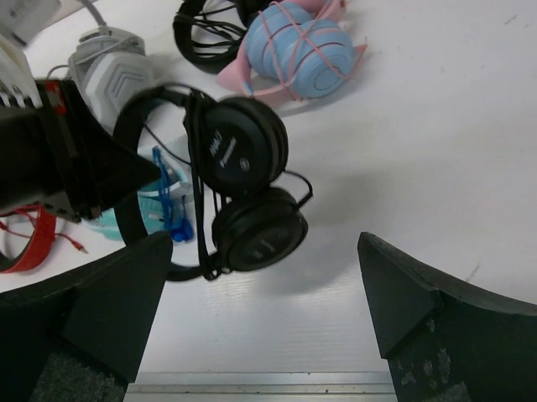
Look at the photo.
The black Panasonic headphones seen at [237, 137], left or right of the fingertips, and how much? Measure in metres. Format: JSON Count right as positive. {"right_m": -0.020}
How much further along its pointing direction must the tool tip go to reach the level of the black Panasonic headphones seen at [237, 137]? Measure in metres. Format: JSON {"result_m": 0.087}
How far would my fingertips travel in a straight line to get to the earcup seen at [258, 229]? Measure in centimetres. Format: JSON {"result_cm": 7.6}
